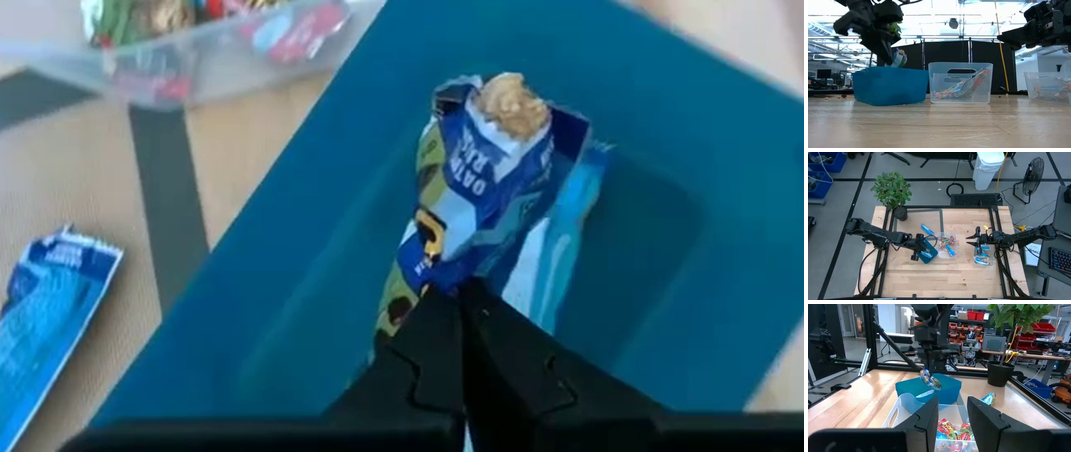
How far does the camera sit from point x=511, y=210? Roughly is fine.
~10 cm
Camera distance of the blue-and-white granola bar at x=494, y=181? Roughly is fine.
~10 cm
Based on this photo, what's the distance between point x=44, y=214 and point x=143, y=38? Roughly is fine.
~9 cm
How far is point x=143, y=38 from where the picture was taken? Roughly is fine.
~21 cm
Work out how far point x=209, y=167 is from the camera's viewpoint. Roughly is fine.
~22 cm
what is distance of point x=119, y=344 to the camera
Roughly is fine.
~22 cm
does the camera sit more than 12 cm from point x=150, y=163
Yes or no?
Yes
